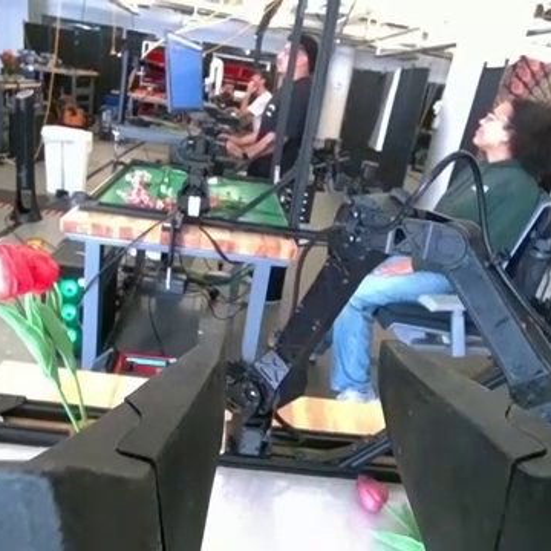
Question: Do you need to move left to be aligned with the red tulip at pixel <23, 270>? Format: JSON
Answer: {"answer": true}

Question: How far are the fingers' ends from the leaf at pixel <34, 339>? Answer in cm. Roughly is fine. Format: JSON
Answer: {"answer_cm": 39}

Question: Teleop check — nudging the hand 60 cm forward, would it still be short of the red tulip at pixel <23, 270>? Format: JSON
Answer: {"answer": false}

